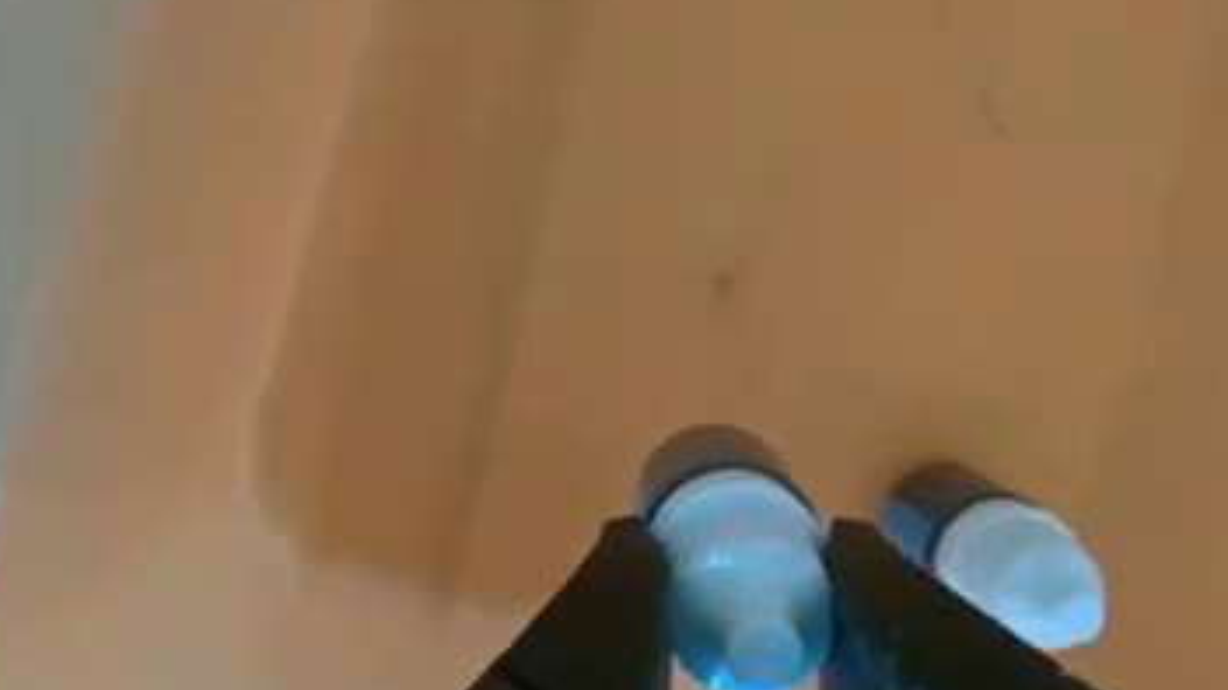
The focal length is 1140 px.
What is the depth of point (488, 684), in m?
0.070
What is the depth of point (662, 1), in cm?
16.6
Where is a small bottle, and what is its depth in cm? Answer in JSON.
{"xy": [991, 544], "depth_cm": 15.2}
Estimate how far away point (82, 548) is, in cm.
17.0
